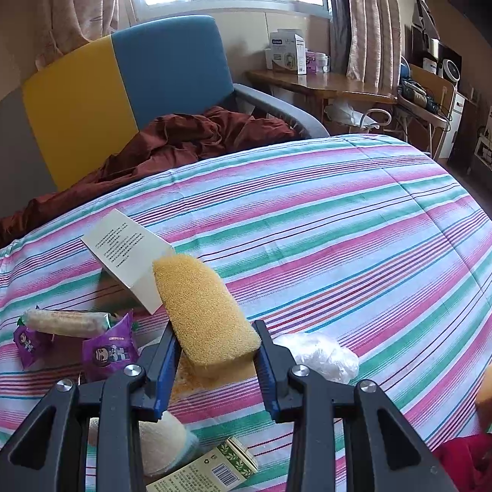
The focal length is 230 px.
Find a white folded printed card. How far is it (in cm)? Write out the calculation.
Location: (130, 254)
Opposite edges: (114, 277), (156, 234)
Size in pixels = √((156 − 114)² + (277 − 234)²) = 60 px
Real size ≈ 5.1 cm
Depth = focal length × real size / size in pixels = 230 × 5.1 / 60 = 19.6 cm
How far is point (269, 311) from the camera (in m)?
0.197
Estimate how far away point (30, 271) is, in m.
0.269
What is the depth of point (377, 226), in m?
0.232
